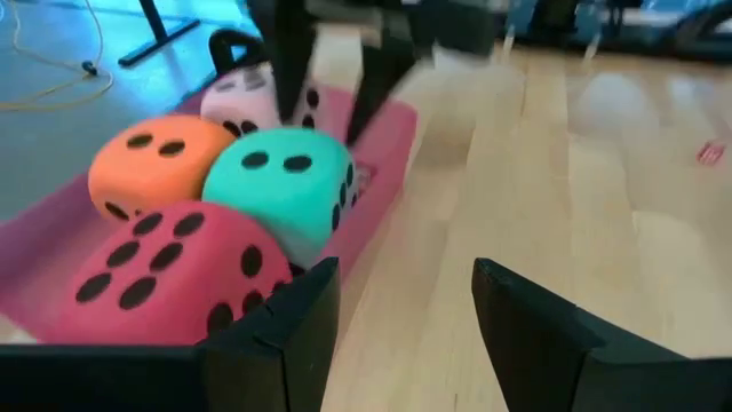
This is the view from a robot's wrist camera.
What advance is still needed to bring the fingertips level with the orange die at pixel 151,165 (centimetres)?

12.8 centimetres

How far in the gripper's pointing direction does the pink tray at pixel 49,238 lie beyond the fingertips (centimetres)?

15.4 centimetres

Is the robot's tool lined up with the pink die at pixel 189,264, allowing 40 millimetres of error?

no

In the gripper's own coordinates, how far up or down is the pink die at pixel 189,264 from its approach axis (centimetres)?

down by 2.2 centimetres

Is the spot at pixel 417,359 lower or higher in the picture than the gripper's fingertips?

lower

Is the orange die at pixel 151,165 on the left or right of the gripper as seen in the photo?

left

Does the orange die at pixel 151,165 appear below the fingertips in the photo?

no

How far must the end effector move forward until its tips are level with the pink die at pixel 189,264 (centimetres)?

4.6 centimetres

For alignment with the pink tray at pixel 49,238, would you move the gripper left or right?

left

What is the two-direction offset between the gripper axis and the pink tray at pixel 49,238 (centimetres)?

left by 25.1 centimetres / down by 5.8 centimetres

